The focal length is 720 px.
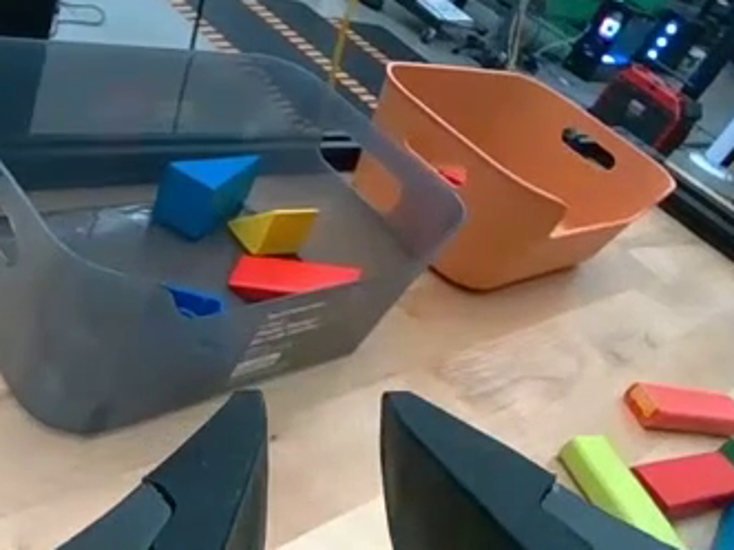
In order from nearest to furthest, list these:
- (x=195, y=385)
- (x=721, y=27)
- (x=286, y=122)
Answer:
(x=195, y=385), (x=286, y=122), (x=721, y=27)

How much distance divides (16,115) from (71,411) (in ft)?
0.452

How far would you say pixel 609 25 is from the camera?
459.5cm

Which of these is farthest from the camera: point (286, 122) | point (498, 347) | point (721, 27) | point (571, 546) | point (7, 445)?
point (721, 27)

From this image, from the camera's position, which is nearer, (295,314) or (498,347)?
(295,314)

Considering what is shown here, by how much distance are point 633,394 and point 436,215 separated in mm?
176

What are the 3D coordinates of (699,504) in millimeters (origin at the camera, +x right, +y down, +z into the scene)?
(159, 112, 369)

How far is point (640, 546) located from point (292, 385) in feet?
0.838

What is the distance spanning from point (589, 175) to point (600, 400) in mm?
199

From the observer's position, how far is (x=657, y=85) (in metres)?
3.743

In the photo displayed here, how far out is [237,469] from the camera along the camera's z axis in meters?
0.074

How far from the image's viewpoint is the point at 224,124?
0.375m

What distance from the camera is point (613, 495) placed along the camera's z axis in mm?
329

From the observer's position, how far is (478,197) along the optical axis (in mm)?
404

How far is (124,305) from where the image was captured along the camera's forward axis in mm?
206

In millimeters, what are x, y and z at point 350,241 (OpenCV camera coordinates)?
(-10, -17, 367)

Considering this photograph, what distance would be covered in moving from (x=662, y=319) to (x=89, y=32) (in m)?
2.417

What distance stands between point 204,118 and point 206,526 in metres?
0.327

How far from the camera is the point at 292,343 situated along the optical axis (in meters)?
0.295

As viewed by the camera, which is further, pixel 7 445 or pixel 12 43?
pixel 12 43

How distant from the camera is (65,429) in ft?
0.777

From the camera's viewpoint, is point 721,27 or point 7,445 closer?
point 7,445

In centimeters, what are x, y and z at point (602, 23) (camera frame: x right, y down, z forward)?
(135.9, -148.5, 457.0)
